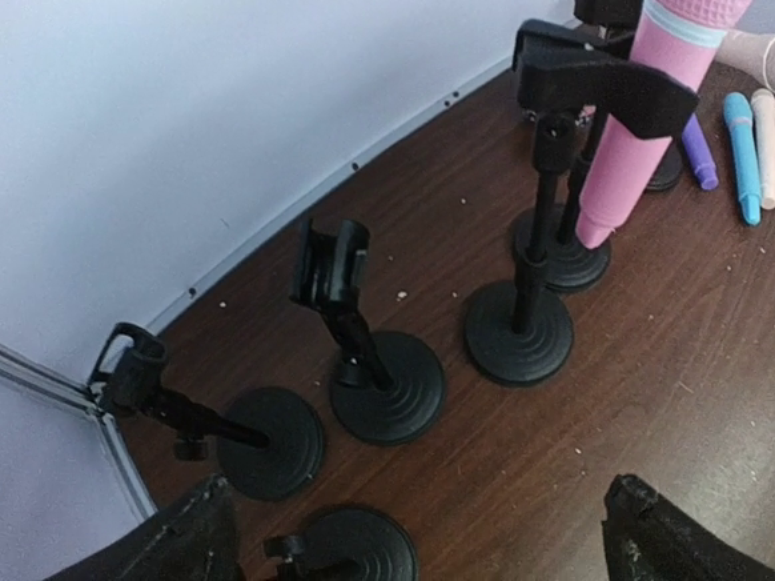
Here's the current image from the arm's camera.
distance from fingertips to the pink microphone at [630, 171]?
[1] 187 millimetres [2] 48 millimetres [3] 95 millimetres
1
